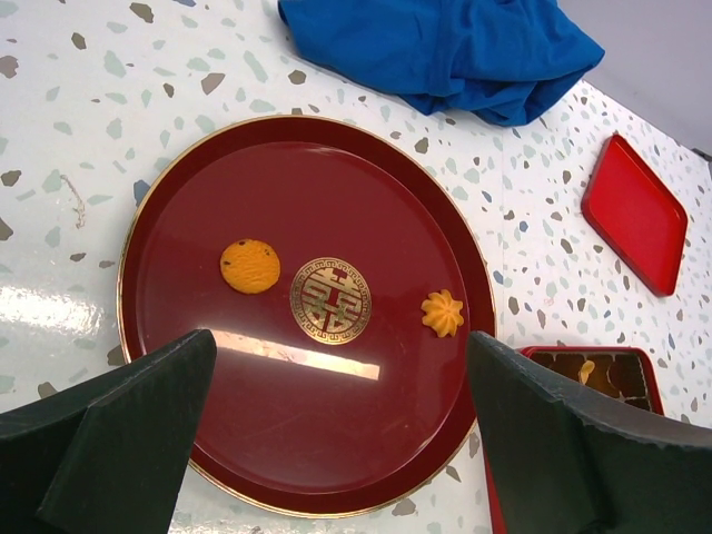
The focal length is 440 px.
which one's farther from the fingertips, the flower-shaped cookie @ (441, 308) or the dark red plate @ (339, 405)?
The flower-shaped cookie.
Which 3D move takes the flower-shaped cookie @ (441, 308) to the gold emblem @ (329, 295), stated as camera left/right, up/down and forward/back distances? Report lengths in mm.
Left: 95 mm, then up: 14 mm, then back: 36 mm.
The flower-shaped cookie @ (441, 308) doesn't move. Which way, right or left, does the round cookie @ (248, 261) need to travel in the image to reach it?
Right.
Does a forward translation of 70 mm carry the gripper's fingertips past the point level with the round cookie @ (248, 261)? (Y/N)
N.
